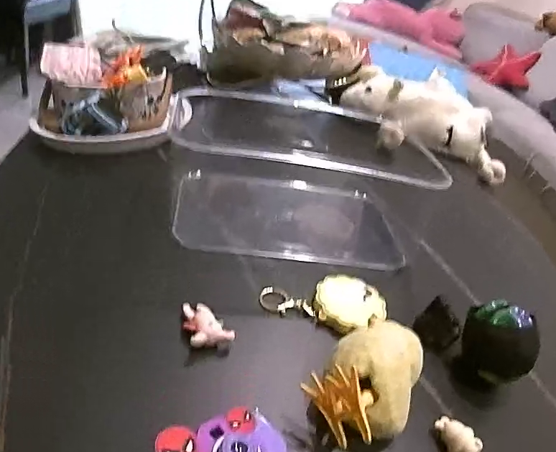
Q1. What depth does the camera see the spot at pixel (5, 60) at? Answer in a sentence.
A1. Its depth is about 2.259 metres.

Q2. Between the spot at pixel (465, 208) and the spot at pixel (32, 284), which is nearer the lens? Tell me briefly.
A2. Looks like the spot at pixel (32, 284).

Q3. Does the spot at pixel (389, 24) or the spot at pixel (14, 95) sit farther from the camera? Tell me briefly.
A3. Probably the spot at pixel (389, 24).

